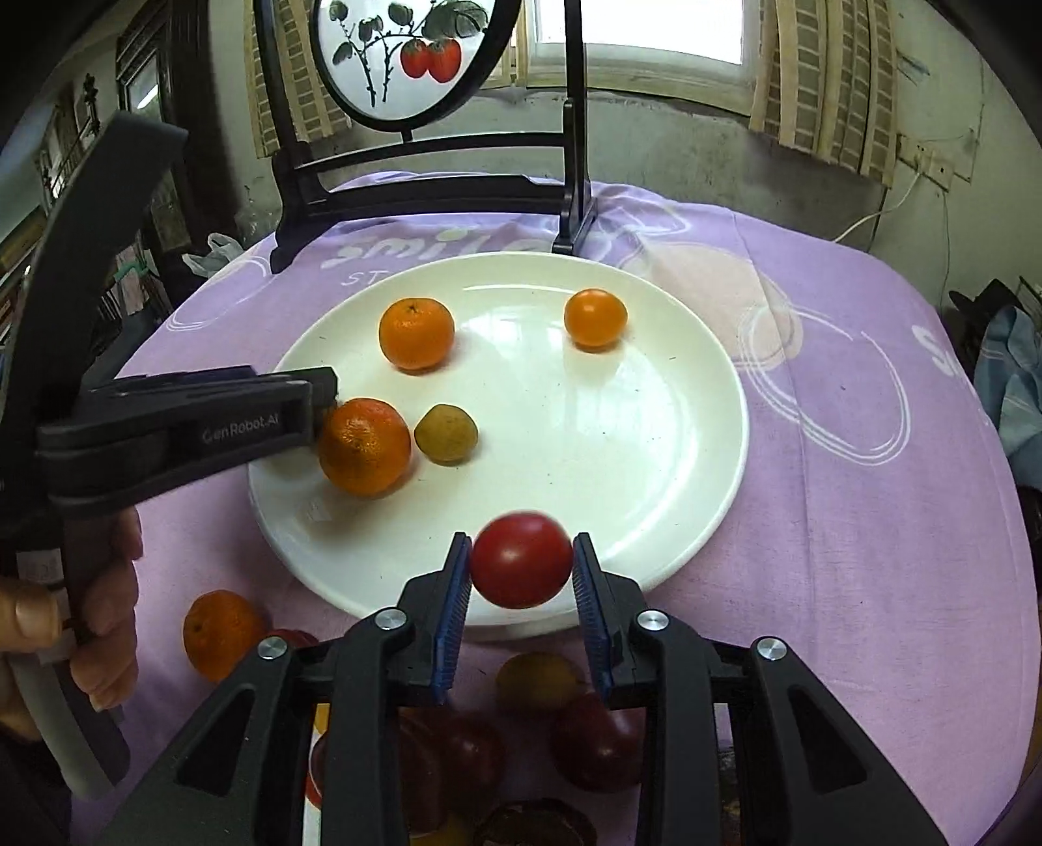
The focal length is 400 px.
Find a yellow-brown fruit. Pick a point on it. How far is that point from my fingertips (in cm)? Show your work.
Where the fingertips would meet: at (526, 554), depth ≈ 12.9 cm
Yellow-brown fruit: at (447, 433), depth ≈ 17.9 cm
Ahead = object depth - fingertip depth = 17.9 - 12.9 = 5.0 cm
Right of the fingertips ≈ -3.5 cm
Down from the fingertips ≈ -4.1 cm
Total distance = √(ahead² + right² + down²) = √(5.0² + (-3.5)² + (-4.1)²) = 7.4 cm
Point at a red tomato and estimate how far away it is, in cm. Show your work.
Location: (521, 559)
Opposite edges: (470, 567), (572, 553)
Apparent size = √((572 - 470)² + (567 - 553)²) = 103 px
Actual size ≈ 2.9 cm
Distance from the camera = focal length · actual size / apparent size = 400 · 2.9 / 103 = 11.3 cm
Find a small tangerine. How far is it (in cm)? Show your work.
Location: (595, 318)
Opposite edges: (563, 320), (628, 320)
Apparent size = 628 - 563 = 65 px
Actual size ≈ 3.8 cm
Distance from the camera = focal length · actual size / apparent size = 400 · 3.8 / 65 = 23.4 cm
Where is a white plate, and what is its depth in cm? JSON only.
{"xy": [651, 455], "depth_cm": 18.6}
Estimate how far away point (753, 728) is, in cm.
5.1
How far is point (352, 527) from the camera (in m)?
0.170
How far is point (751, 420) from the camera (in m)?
0.200
